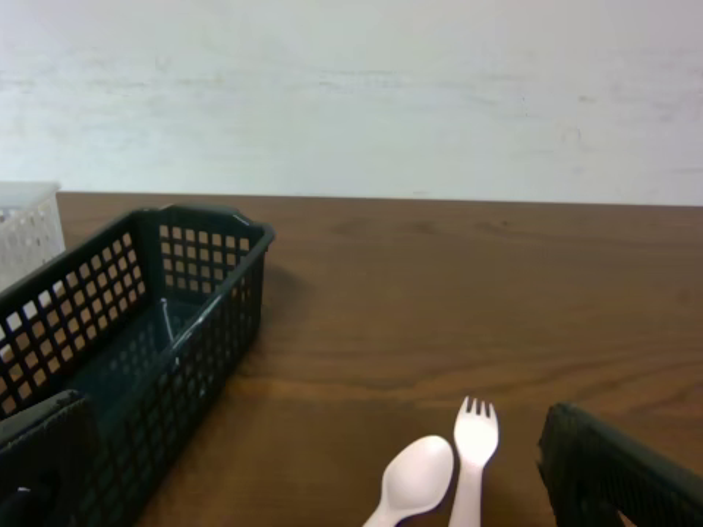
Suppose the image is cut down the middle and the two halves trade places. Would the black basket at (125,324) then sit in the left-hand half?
no

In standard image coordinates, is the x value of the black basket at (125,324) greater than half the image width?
no

